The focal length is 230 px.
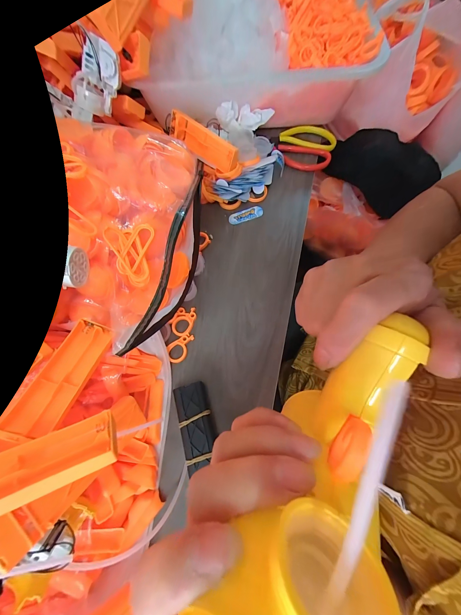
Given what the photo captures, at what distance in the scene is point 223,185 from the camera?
31.3 centimetres

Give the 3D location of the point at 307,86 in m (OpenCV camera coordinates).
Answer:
(0.106, -0.308, 0.317)

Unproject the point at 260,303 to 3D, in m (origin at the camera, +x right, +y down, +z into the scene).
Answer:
(0.037, -0.005, 0.284)

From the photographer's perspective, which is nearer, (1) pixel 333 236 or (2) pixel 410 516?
(2) pixel 410 516

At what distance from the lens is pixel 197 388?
0.238 meters

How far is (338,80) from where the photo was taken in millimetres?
303

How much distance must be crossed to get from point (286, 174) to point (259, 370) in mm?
304

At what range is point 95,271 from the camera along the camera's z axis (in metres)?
0.216

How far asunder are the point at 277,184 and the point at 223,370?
283 mm

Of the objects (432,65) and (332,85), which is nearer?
(332,85)

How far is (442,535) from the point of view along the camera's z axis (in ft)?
0.373

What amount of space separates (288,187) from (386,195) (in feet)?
0.878

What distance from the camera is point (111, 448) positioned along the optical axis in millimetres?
139

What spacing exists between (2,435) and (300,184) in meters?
0.425

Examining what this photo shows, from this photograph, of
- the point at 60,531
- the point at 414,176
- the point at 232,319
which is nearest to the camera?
the point at 60,531

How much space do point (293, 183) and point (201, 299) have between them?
0.770 ft

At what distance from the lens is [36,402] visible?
170mm

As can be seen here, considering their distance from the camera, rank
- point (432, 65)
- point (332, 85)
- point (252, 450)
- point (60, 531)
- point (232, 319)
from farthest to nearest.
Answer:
point (432, 65) > point (332, 85) > point (232, 319) > point (60, 531) > point (252, 450)

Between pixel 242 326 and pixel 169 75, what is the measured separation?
336 millimetres

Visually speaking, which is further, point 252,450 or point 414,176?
point 414,176

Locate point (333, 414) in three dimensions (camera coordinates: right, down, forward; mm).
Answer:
(49, 51, 108)

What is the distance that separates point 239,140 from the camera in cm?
34.0

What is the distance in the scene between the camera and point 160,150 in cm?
26.8
